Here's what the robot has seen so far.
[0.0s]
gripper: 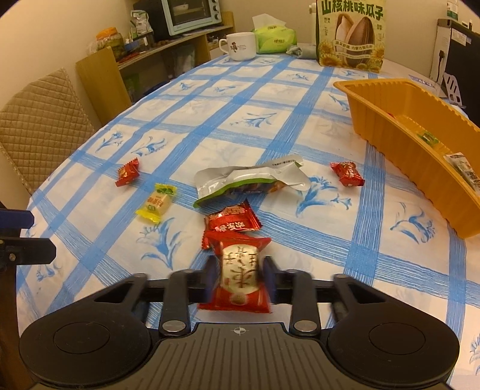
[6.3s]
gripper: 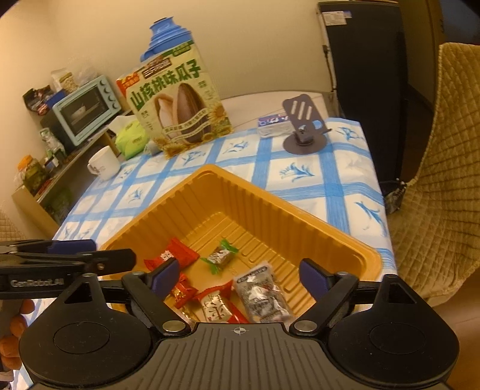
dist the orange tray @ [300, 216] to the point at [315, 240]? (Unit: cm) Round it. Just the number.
3
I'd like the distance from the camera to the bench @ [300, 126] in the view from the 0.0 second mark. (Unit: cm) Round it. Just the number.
30
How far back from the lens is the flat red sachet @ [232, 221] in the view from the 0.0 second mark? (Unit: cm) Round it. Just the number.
19
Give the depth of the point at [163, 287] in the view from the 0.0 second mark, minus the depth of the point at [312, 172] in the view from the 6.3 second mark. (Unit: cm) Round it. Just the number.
-27
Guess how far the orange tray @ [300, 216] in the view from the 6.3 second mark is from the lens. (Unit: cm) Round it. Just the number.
21
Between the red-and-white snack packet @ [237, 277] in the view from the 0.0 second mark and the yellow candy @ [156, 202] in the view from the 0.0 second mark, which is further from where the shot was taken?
yellow candy
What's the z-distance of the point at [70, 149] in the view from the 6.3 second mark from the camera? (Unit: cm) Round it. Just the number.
101
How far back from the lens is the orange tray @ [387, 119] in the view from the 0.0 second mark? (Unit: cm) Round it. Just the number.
19
